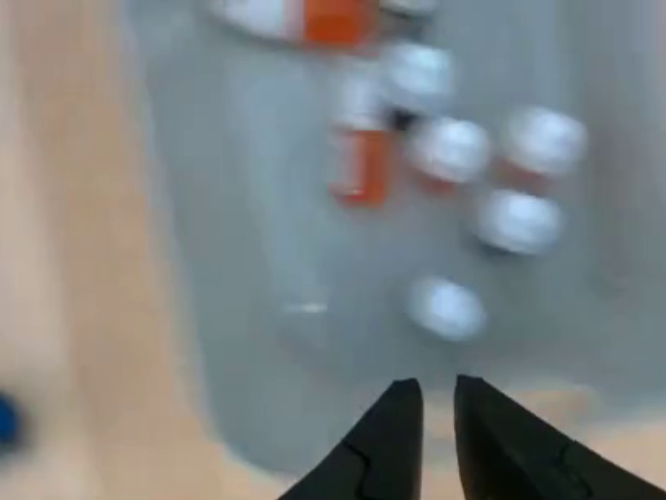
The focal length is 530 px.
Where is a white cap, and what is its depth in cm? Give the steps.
Pixel: (547, 137)
Edges: (507, 130), (581, 154)
Size in the image = sqrt((581 - 507)^2 + (154 - 130)^2) = 78 px
Real size: about 3.0 cm
Depth = focal length * real size / size in the image = 530 * 3.0 / 78 = 20.4 cm
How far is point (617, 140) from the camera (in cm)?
20.0
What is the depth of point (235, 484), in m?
0.209
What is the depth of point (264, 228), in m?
0.198
